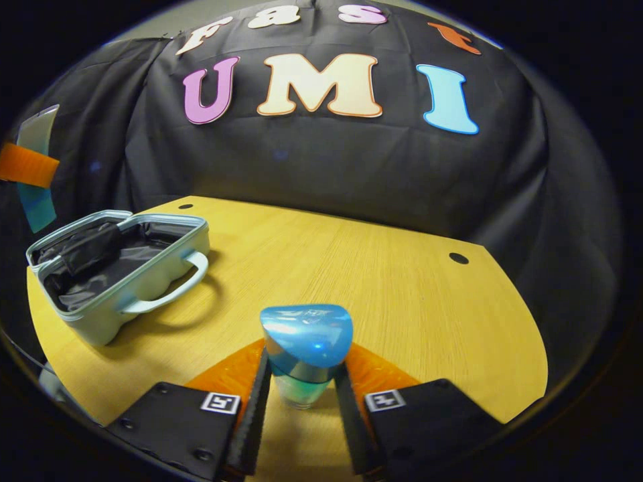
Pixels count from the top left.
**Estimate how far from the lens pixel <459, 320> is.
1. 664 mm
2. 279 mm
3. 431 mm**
2.

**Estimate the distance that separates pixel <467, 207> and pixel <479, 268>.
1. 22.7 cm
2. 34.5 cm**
1.

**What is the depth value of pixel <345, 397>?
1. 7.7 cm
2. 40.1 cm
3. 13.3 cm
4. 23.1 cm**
1.

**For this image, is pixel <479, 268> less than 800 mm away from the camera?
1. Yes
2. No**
1.

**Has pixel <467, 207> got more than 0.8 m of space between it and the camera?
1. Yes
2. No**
2.

